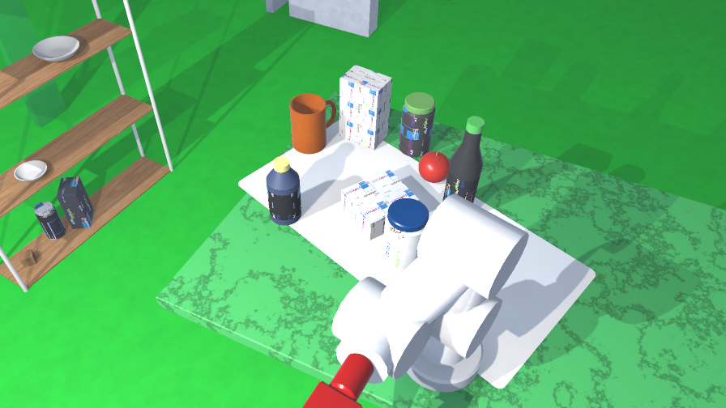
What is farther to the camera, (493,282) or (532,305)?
(532,305)

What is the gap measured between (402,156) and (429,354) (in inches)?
20.56

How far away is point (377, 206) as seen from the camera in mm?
1103

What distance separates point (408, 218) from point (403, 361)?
0.955 feet

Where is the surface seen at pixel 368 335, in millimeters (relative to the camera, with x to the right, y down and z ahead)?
(7, 171, 747)

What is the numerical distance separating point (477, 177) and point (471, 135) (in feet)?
0.318

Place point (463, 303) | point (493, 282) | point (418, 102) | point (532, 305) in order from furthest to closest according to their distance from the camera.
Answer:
point (418, 102), point (532, 305), point (463, 303), point (493, 282)

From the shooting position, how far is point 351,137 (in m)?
1.303

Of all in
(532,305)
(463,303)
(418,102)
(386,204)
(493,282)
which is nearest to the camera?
(493,282)

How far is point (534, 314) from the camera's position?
1.005m

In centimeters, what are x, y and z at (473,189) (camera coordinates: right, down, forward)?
(20.9, -2.8, 108.9)

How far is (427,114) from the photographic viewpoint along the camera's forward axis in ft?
3.933

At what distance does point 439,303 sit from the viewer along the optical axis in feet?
2.458

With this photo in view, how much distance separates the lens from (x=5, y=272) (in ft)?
6.371

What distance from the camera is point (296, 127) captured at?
4.044ft

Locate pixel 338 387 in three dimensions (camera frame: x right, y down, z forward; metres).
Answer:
(-0.030, 0.226, 0.708)

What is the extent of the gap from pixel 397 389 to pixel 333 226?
0.356m

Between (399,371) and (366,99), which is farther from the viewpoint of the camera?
(366,99)

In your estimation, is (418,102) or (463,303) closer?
(463,303)

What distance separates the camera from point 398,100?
8.917ft

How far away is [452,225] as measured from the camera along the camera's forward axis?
0.721 m

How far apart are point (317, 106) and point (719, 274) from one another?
0.866m

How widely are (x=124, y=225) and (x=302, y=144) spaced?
115.5cm
